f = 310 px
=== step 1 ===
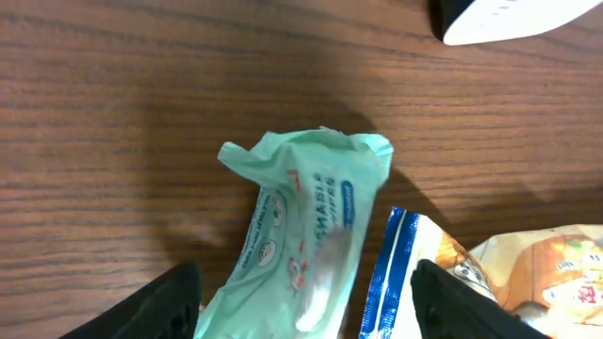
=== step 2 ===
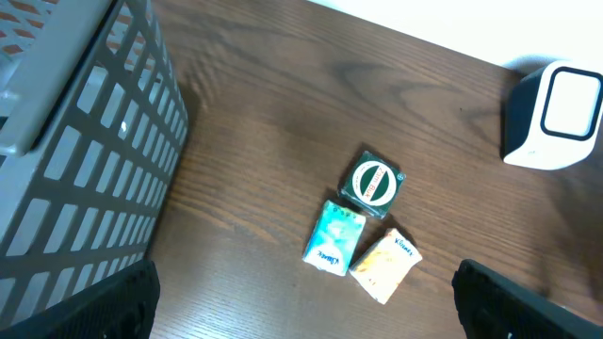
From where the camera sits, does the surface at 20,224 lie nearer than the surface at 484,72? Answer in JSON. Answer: {"result": true}
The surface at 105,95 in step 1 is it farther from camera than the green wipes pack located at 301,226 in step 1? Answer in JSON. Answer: {"result": true}
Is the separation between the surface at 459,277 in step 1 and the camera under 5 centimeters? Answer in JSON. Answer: {"result": false}
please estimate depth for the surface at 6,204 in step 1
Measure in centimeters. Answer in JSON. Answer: {"result_cm": 12}
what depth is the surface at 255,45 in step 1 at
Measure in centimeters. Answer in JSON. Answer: {"result_cm": 14}
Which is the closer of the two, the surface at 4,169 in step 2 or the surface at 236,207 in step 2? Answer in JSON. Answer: {"result": "surface at 4,169 in step 2"}
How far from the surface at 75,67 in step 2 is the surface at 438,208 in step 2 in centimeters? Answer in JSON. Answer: {"result_cm": 40}
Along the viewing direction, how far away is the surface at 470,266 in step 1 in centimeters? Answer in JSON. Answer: {"result_cm": 12}
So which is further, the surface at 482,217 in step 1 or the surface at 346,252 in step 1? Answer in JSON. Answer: {"result": "surface at 482,217 in step 1"}
